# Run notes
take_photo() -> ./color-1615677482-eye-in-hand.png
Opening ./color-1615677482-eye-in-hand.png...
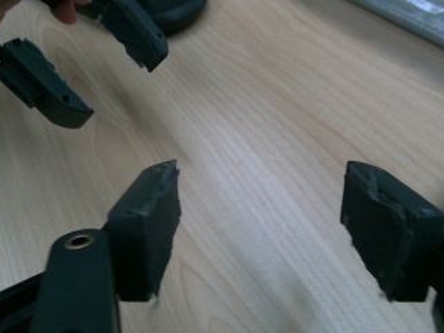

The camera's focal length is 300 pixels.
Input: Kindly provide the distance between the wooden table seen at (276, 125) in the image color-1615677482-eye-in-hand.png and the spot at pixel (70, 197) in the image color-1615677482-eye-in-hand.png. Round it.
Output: ~14 cm
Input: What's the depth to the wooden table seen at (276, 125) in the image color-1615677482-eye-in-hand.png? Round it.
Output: ~21 cm
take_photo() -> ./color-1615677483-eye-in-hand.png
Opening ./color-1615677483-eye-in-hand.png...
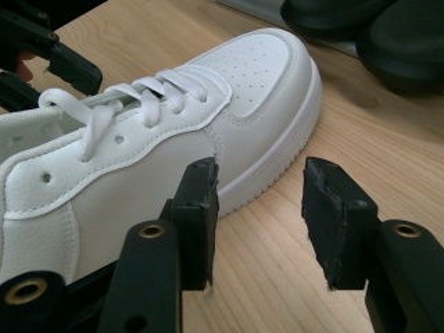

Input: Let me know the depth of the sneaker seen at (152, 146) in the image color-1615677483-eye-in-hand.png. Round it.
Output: ~14 cm
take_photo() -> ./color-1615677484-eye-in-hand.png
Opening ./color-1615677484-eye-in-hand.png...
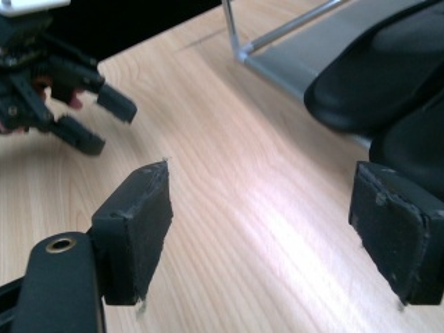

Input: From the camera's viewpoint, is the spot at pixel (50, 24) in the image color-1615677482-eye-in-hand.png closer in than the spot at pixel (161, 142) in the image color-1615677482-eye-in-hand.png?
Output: no
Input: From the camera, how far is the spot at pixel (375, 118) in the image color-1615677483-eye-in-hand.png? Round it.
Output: ~20 cm
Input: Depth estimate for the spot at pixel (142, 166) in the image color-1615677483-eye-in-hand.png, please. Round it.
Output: ~14 cm
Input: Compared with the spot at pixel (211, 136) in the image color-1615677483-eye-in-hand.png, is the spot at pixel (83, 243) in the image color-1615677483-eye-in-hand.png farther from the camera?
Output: no
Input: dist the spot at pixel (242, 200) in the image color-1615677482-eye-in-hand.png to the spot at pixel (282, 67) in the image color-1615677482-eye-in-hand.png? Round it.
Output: ~12 cm
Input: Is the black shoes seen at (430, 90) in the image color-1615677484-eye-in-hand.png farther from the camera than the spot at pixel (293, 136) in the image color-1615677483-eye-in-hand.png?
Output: yes
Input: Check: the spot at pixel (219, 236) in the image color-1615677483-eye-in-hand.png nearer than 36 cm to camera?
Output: yes
